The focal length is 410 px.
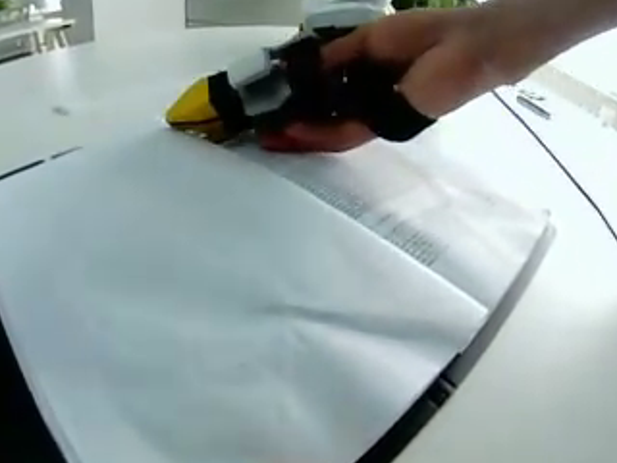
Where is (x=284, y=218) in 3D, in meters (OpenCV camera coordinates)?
(-0.013, -0.007, 0.230)

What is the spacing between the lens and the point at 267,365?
150 mm

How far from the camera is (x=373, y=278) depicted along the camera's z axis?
0.200 metres

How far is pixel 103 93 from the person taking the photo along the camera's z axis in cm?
44.1

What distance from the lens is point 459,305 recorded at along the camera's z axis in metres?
0.195

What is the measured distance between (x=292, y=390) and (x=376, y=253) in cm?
9.8

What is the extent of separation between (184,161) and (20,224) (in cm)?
12.1

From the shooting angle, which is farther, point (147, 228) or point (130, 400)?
point (147, 228)

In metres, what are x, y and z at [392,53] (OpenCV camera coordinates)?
(0.057, -0.113, 0.238)

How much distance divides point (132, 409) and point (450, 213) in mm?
230

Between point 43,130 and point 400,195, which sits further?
point 43,130

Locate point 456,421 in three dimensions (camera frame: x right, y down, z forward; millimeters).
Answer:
(65, 74, 149)

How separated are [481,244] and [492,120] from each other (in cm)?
46.0

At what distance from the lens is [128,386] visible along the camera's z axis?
5.18 inches

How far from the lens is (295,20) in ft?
9.156

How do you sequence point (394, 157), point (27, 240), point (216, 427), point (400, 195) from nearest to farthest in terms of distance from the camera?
point (216, 427), point (27, 240), point (400, 195), point (394, 157)

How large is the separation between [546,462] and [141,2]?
3.073 meters

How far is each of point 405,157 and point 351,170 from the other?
74 millimetres

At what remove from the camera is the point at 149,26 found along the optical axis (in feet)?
8.282

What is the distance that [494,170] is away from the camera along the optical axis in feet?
1.312

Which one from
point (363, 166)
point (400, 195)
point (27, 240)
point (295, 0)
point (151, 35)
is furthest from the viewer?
point (295, 0)

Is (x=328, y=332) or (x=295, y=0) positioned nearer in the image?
(x=328, y=332)

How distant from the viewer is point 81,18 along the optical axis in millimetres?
2221
